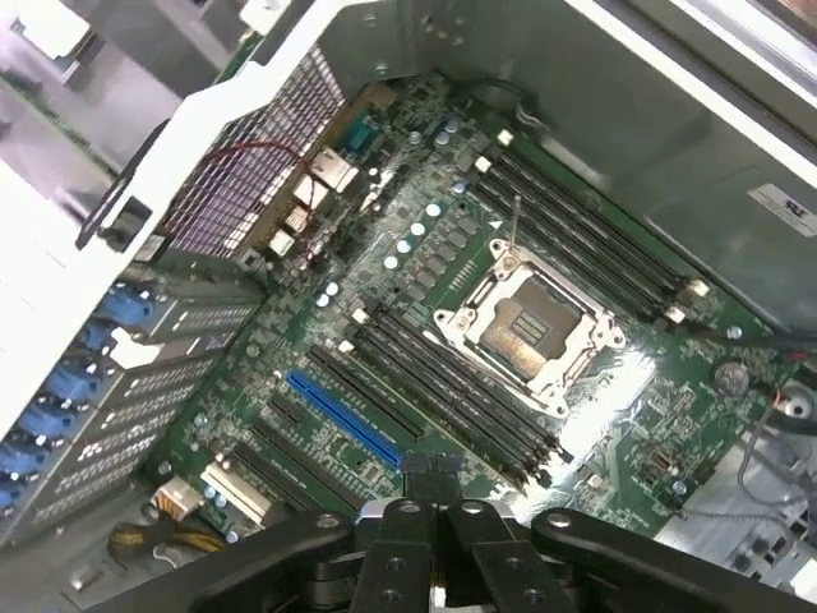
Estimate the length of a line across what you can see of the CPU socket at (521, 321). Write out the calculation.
Actual size ≈ 8.3 cm
Endpoints: (477, 287), (584, 371)
Size in pixels = √((584 − 477)² + (371 − 287)²) = 136 px
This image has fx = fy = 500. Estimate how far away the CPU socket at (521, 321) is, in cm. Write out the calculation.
Depth = focal length × actual size ÷ size in pixels = 500 × 8.3 ÷ 136 = 30.5 cm
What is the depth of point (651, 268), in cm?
30.6
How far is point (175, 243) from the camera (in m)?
0.226
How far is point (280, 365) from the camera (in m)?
0.326
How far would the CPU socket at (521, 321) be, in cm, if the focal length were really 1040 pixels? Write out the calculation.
Depth = focal length × actual size ÷ size in pixels = 1040 × 8.3 ÷ 136 = 63.5 cm
